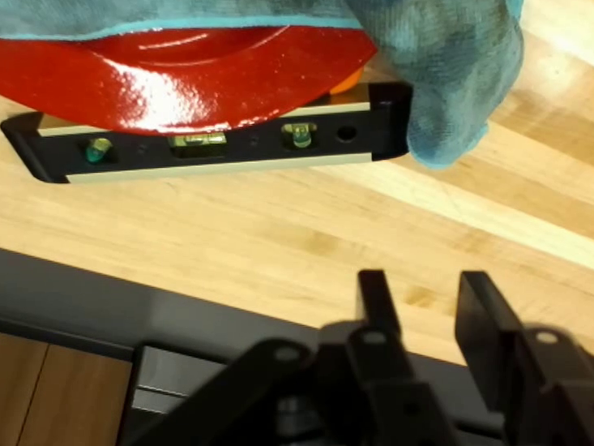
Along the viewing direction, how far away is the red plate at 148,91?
11.8 inches

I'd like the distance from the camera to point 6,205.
15.6 inches

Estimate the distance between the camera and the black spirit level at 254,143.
13.0 inches

